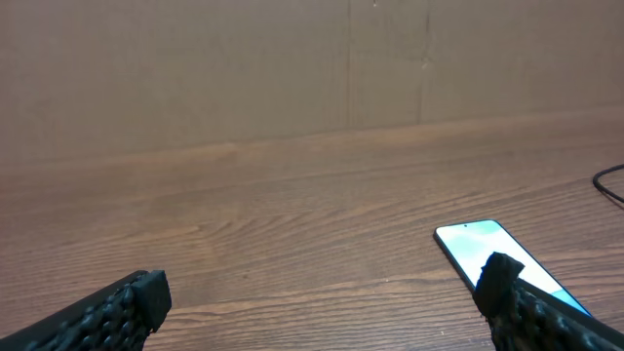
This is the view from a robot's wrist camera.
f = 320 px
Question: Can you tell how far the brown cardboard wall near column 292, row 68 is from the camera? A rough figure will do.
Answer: around 57 centimeters

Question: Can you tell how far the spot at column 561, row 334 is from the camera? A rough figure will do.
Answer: around 6 centimeters

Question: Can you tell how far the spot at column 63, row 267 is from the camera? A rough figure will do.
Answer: around 35 centimeters

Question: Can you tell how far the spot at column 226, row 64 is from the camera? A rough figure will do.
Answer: around 56 centimeters

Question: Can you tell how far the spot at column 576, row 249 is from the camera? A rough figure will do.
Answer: around 33 centimeters

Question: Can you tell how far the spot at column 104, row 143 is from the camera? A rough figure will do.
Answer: around 60 centimeters

